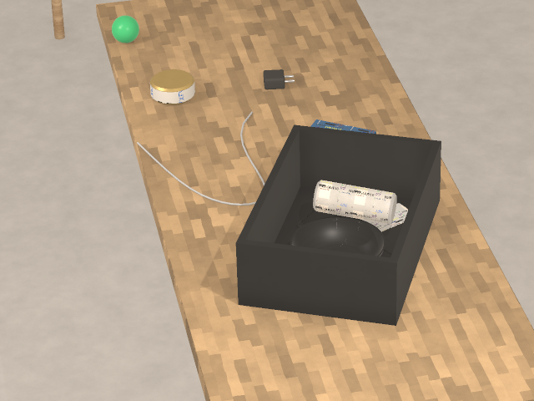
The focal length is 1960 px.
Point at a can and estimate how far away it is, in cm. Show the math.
Pixel: (355, 201)
Edge pixels: (314, 194), (395, 209)
Size in pixels = sqrt((395 - 314)^2 + (209 - 194)^2) = 82 px
True size: about 13.8 cm
Distance = focal length * true size / size in pixels = 1960 * 13.8 / 82 = 329.9 cm
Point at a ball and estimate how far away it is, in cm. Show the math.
Pixel: (125, 29)
Edge pixels: (119, 16), (131, 41)
Size in pixels = sqrt((131 - 119)^2 + (41 - 16)^2) = 28 px
True size: about 5.5 cm
Distance = focal length * true size / size in pixels = 1960 * 5.5 / 28 = 385.0 cm
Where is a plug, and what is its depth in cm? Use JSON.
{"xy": [275, 79], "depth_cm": 375.2}
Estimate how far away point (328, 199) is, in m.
3.271
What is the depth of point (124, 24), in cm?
390.7
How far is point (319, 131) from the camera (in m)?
3.391
